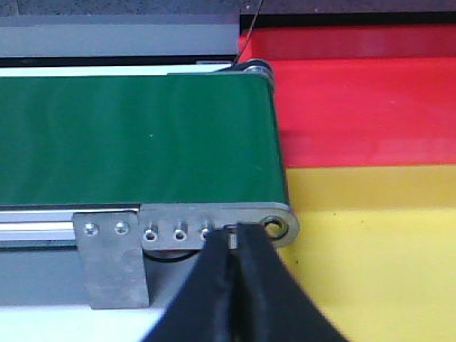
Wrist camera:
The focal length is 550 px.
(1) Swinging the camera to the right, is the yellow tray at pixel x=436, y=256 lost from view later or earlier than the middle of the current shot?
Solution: Later.
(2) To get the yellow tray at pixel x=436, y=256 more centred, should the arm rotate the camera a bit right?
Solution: Yes.
